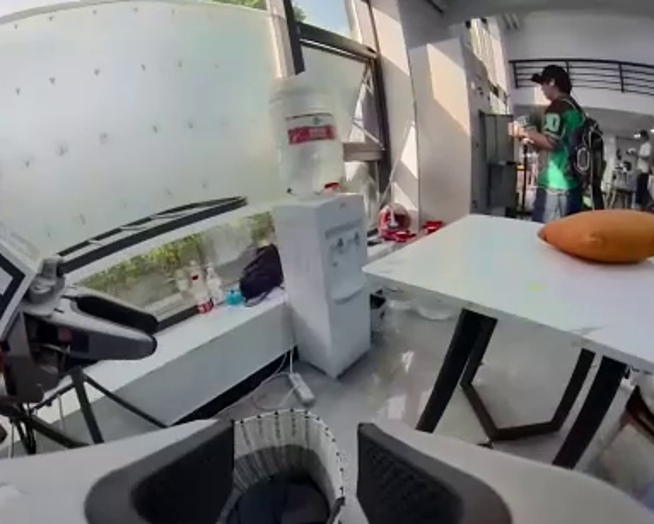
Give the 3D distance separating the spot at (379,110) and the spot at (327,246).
65.1 inches
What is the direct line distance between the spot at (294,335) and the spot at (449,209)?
58.6 inches
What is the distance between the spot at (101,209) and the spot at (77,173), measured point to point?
7.2 inches
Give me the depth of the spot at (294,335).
51.3 inches
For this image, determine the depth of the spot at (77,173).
30.3 inches
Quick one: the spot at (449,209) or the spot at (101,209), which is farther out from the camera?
the spot at (449,209)
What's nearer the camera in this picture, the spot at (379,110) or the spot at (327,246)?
the spot at (327,246)
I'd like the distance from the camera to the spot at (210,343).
37.8 inches
